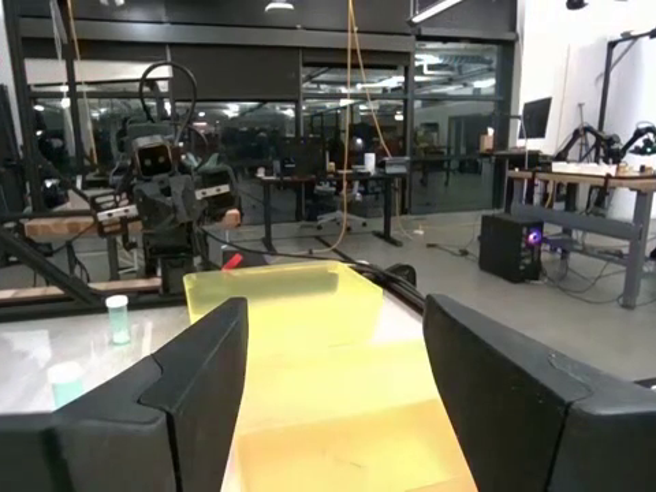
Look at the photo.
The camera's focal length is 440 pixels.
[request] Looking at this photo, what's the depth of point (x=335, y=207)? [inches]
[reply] I'd say 191 inches.
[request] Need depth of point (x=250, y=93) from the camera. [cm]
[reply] Depth: 449 centimetres.
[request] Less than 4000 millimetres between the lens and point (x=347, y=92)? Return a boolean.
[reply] false
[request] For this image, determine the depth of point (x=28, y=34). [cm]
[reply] Around 352 centimetres.
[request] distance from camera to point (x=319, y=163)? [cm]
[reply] Looks like 414 centimetres.
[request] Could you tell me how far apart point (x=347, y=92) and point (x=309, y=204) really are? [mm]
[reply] 1264 millimetres
